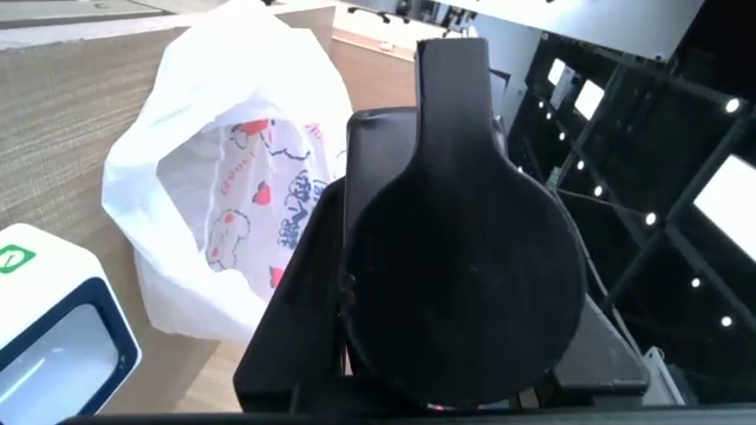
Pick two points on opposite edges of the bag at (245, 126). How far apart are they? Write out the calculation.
Physical span ~ 29.0 cm
Edge pixels: (144, 304), (302, 28)
Span in pixels = sqrt((302 - 144)**2 + (304 - 28)**2) = 318 px
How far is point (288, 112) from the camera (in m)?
0.410
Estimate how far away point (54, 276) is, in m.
0.211
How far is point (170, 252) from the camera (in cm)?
30.7
